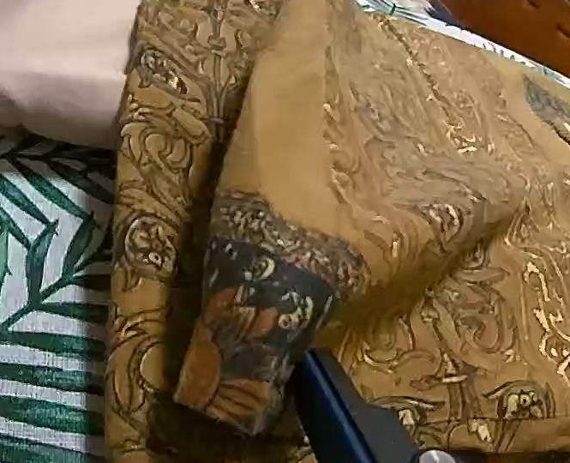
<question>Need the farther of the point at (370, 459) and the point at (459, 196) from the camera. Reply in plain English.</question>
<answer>In terms of distance to the camera, between the point at (370, 459) and the point at (459, 196) the larger belongs to the point at (459, 196).</answer>
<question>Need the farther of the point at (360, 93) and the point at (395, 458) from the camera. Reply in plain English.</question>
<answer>In terms of distance to the camera, between the point at (360, 93) and the point at (395, 458) the larger belongs to the point at (360, 93).</answer>
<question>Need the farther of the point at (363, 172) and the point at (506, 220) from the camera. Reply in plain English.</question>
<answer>In terms of distance to the camera, between the point at (363, 172) and the point at (506, 220) the larger belongs to the point at (506, 220).</answer>
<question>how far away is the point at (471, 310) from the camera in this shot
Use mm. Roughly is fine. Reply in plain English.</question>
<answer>The estimated depth of the point at (471, 310) from the camera is 167 millimetres.</answer>
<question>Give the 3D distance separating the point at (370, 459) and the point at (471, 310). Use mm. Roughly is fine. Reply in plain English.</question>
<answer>The point at (471, 310) lies at a distance from the point at (370, 459) of about 98 millimetres.</answer>
